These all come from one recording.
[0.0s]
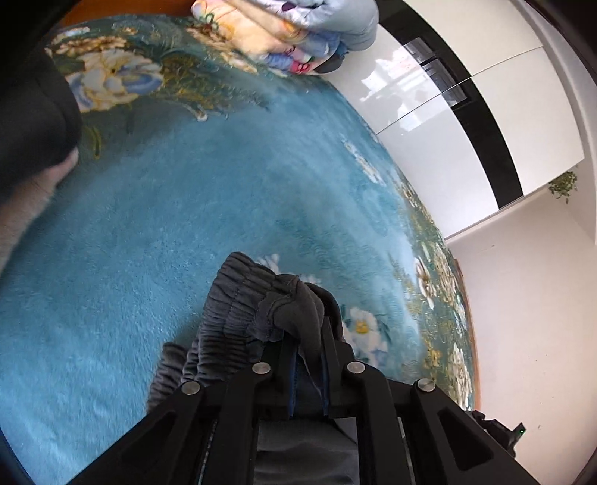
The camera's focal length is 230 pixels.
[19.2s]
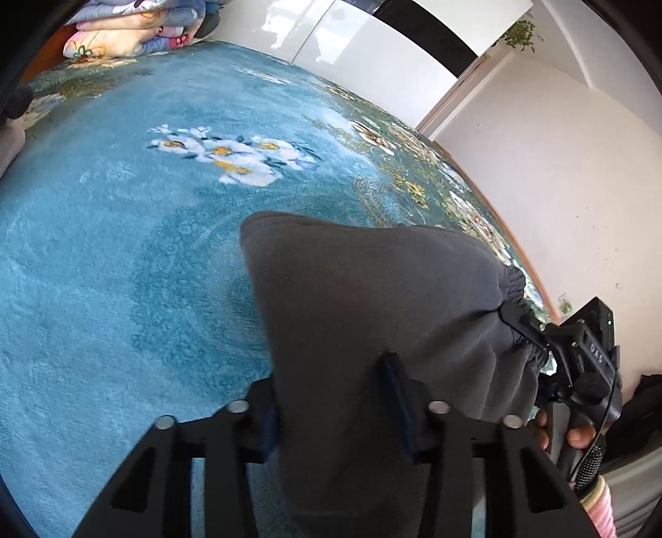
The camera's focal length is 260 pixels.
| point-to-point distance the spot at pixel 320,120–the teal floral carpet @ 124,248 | 49.6 cm |
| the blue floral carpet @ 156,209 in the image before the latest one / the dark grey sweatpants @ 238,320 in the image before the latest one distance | 13.1 cm |
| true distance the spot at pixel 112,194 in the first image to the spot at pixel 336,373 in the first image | 20.5 cm |
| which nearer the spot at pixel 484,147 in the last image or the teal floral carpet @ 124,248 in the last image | The teal floral carpet @ 124,248 in the last image |
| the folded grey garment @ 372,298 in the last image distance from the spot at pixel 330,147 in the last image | 36.2 cm |
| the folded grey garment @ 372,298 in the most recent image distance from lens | 14.1 cm |
